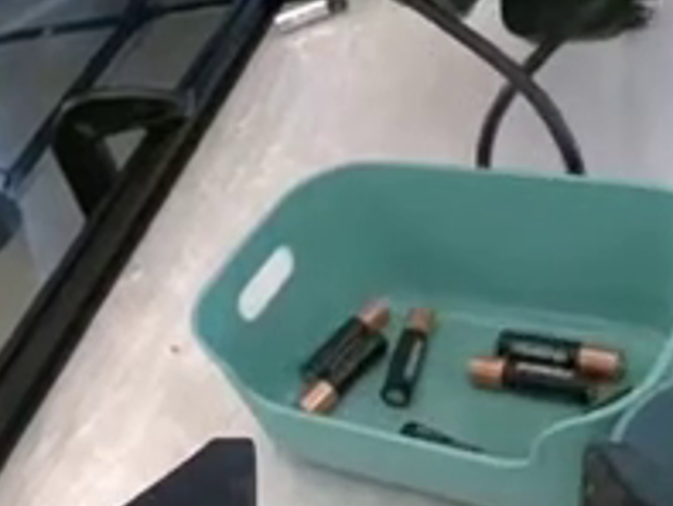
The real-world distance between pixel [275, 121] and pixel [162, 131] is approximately 5.9 centimeters.
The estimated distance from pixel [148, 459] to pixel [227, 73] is 28.2 centimeters.
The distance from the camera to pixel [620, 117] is 49.6 centimeters.
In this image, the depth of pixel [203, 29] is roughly 295.4 centimeters.
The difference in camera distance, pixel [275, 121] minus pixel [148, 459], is 17.3 centimeters.
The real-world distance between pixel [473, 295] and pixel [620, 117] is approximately 13.2 centimeters.
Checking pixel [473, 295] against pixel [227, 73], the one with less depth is pixel [473, 295].
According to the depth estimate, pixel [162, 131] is 57.8 centimeters from the camera.
